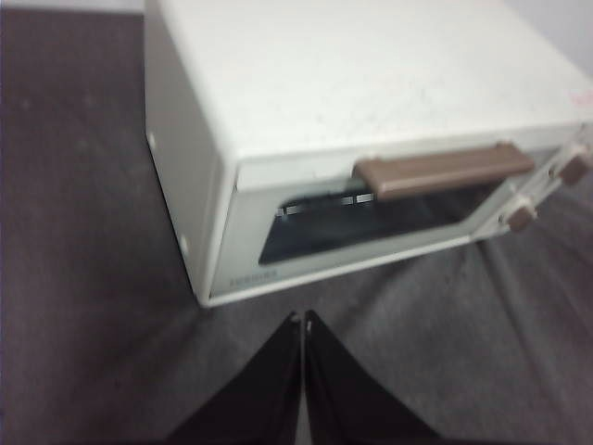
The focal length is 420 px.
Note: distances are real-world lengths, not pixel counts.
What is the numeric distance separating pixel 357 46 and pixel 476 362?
1.032 ft

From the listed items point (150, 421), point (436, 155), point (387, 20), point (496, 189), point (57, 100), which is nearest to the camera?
point (436, 155)

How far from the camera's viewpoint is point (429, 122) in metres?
0.268

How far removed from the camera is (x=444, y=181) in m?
0.260

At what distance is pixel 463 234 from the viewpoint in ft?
1.528

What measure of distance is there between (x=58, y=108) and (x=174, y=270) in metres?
0.245

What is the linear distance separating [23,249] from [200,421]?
370 millimetres

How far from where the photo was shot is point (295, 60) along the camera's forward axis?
271 mm

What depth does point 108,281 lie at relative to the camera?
367 mm

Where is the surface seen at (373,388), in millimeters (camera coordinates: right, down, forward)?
(13, 31, 79)

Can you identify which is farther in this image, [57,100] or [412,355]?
[57,100]

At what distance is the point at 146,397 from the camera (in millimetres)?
319

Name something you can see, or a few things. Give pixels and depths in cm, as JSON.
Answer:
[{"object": "beige handle", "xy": [445, 171], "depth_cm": 26.3}]

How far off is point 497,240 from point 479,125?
0.966 ft

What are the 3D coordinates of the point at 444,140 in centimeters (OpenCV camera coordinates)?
(9.0, -5.3, 27.1)

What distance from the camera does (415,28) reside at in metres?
0.349

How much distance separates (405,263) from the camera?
1.542ft

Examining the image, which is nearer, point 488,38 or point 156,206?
point 488,38
